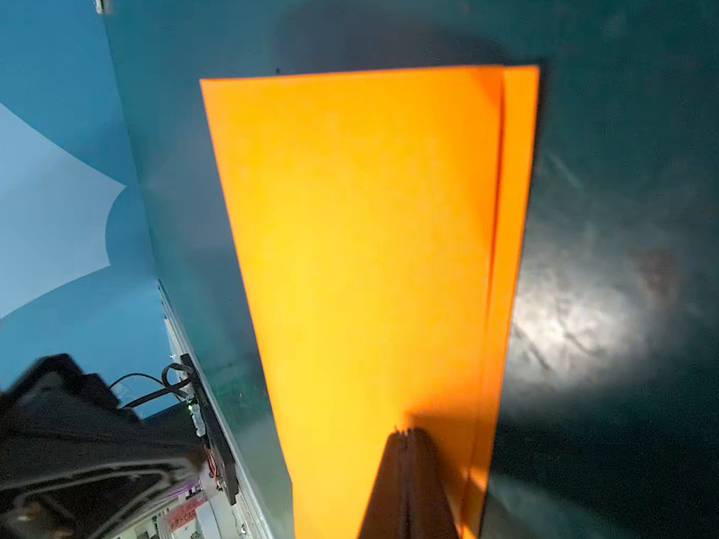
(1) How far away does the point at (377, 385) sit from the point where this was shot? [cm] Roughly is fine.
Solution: 10 centimetres
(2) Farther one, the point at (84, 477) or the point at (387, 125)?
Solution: The point at (84, 477)
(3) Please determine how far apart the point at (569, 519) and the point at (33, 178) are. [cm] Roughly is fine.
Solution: 71 centimetres
